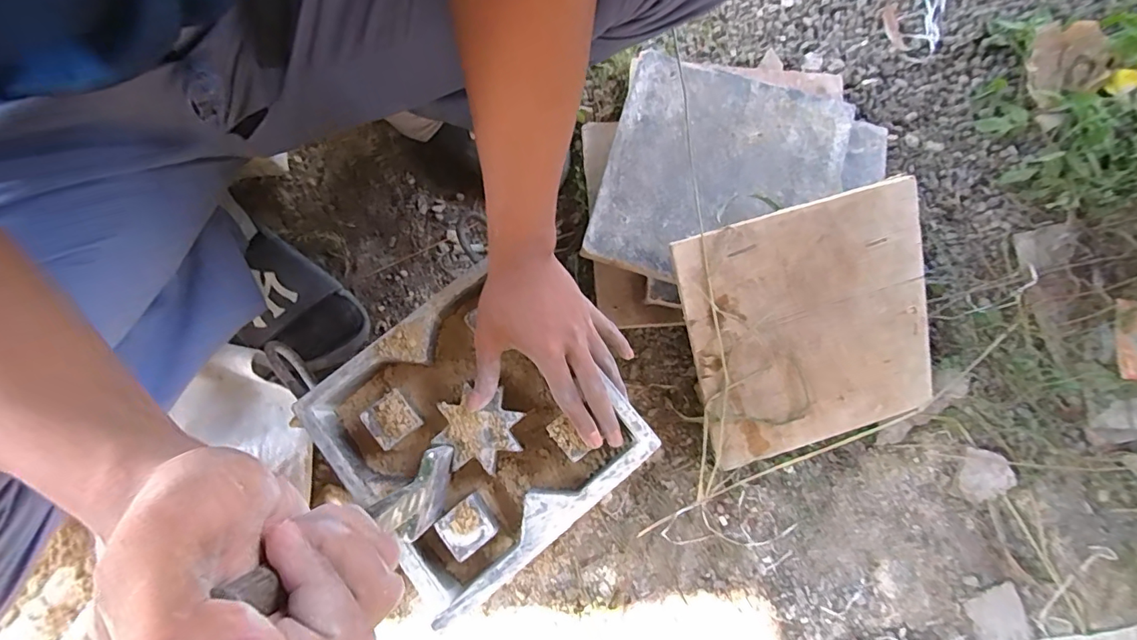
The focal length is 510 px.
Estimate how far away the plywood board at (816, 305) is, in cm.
51.3
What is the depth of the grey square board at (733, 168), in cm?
54.7
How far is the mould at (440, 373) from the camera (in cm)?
45.2
